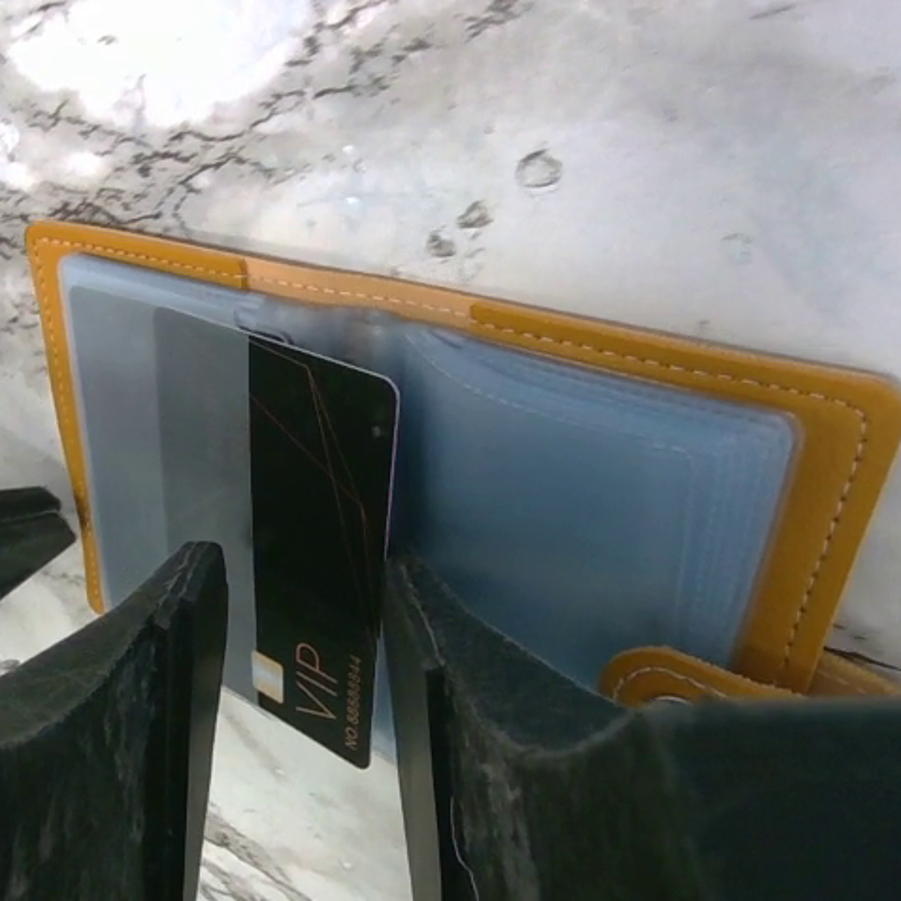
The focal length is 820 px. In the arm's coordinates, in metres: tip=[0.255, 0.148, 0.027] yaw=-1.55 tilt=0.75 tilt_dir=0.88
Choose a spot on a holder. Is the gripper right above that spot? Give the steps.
Holder: at (830, 491)
Spot straight below the gripper: (318, 549)
Error right in the picture ≈ 0.078 m
Error up in the picture ≈ 0.029 m
Picture right, in the arm's axes = (cos(yaw), sin(yaw)) = (cos(-1.55), sin(-1.55)) = (0.021, -1.000)
Picture up, in the arm's axes = (-sin(yaw), cos(yaw)) = (1.000, 0.021)
Move = error right × picture right + error up × picture up = 0.078 × (0.021, -1.000) + 0.029 × (1.000, 0.021) = (0.031, -0.077) m
New position = tip + move = (0.255, 0.148) + (0.031, -0.077) = (0.286, 0.071) m
Distance to move = √(0.031² + (-0.077)²) = 0.083 m
Lined up (within 0.02 m)? 0.083 ≥ 0.02, so no
